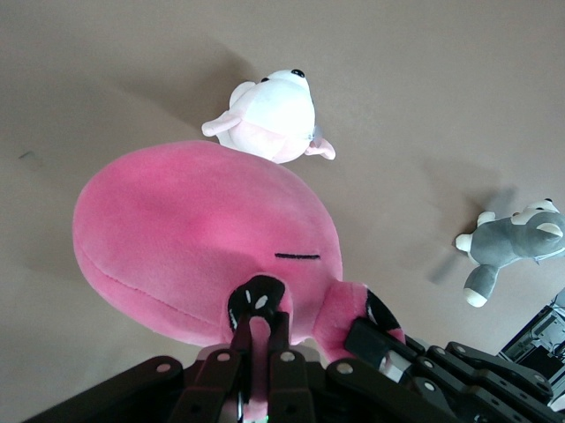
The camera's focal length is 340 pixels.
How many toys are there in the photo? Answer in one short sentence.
There are three toys.
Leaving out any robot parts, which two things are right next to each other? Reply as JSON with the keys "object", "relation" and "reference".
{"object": "white plush toy", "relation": "next to", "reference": "pink plush toy"}
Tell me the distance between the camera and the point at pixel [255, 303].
144 mm
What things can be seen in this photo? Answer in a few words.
Pink, white and grey plush toys; black gripper
